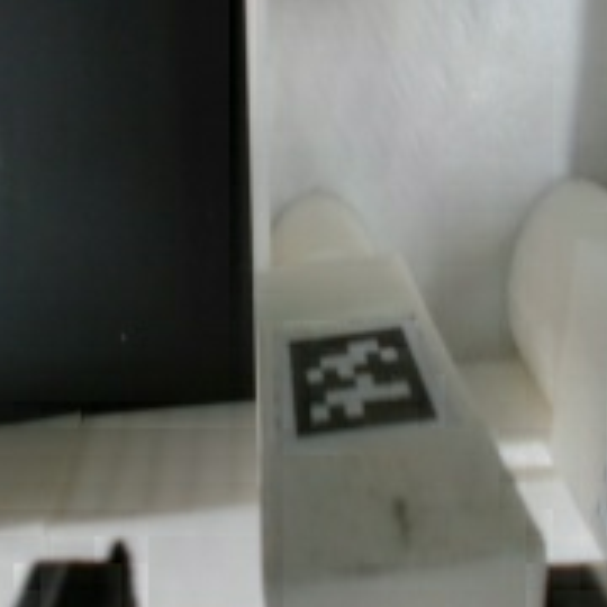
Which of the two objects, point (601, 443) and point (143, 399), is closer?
point (601, 443)

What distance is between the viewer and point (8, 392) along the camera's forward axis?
144mm

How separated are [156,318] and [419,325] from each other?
0.260ft

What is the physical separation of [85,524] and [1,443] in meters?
0.036

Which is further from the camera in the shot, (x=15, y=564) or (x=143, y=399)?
(x=143, y=399)

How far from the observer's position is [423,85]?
0.445 feet

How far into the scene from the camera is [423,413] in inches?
2.94

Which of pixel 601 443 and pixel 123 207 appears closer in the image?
pixel 601 443

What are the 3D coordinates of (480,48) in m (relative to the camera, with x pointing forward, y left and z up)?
(0.135, -0.044, 0.036)

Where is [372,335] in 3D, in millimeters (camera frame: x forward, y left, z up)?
(89, -12, -3)

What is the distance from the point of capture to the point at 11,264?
0.137m

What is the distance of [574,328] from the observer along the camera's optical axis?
0.120 meters

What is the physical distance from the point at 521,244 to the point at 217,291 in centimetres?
8.2

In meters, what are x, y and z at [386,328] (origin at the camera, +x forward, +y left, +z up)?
(0.090, -0.014, -0.002)

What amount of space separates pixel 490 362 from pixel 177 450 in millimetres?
89

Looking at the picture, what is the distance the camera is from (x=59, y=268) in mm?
138

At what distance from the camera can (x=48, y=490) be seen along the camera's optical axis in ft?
0.424

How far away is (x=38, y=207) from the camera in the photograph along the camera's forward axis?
0.134 metres

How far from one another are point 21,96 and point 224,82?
0.049 meters

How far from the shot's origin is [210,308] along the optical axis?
0.472ft

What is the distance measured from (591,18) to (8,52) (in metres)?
0.143
